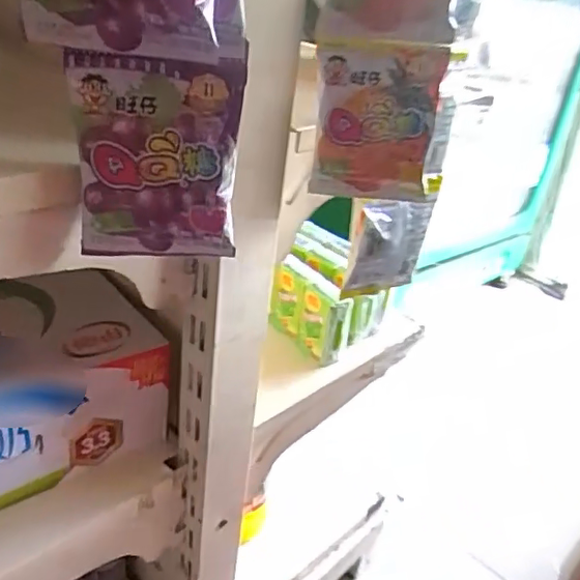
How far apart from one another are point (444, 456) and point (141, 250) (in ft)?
3.75

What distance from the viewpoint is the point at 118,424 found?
52.2 cm

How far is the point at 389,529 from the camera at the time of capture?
1.13m

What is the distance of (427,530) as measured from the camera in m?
1.17

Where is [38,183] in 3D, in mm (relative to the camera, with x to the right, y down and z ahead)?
(-136, -57, 319)

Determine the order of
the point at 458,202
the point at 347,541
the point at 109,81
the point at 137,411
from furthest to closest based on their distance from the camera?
the point at 458,202
the point at 347,541
the point at 137,411
the point at 109,81

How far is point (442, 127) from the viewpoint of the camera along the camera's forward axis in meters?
0.50

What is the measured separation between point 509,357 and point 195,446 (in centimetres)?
169.3

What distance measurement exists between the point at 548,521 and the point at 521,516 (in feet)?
0.45

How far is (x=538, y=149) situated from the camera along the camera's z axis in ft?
6.20

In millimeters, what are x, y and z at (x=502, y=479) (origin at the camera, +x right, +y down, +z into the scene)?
(590, 524, 1635)

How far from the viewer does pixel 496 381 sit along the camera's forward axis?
191.9cm

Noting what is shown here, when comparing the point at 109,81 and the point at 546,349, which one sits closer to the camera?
the point at 109,81

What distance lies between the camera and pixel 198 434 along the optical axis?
52.5 centimetres

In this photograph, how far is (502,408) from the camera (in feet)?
6.06

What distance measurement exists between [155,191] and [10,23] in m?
0.47

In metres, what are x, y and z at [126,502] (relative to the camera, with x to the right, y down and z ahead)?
(-0.139, 0.181, 0.501)

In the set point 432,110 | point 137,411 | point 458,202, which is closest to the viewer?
point 432,110

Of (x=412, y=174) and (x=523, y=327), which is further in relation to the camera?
(x=523, y=327)

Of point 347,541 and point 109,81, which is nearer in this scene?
point 109,81

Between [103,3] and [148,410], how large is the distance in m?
0.36

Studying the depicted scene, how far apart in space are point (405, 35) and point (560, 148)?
180.6 cm

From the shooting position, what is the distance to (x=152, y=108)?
12.39 inches
